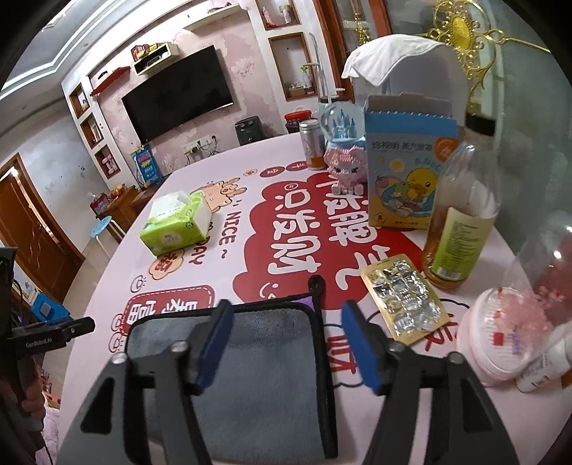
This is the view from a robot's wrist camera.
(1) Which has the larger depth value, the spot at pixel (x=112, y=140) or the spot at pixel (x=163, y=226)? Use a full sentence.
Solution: Seen from the camera, of the spot at pixel (x=112, y=140) and the spot at pixel (x=163, y=226) the further one is the spot at pixel (x=112, y=140).
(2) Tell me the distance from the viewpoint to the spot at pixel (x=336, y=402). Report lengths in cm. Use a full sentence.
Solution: The spot at pixel (x=336, y=402) has a depth from the camera of 17.3 cm.
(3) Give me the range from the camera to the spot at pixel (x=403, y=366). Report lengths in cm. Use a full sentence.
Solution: From the lens, the spot at pixel (x=403, y=366) is about 6.2 cm away.
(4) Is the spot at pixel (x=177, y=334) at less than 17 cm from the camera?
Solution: No
